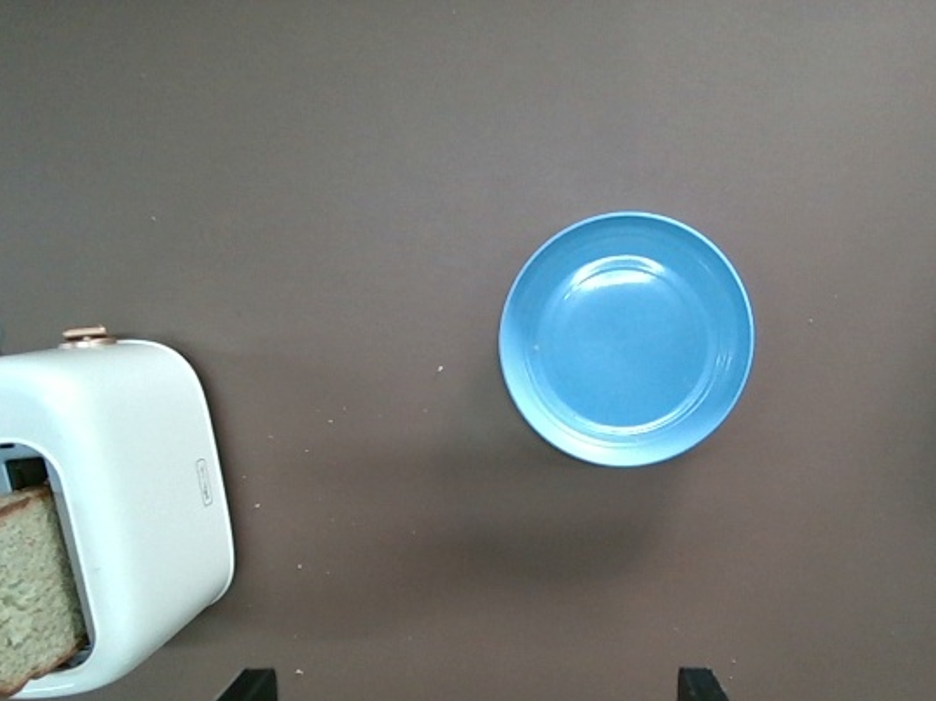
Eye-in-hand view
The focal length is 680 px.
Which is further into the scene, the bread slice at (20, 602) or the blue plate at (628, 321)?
The blue plate.
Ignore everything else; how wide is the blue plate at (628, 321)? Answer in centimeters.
19.8 centimeters.
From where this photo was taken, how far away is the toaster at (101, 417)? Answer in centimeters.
42.6 centimeters.
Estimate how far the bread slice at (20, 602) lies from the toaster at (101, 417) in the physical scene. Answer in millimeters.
118 millimeters.
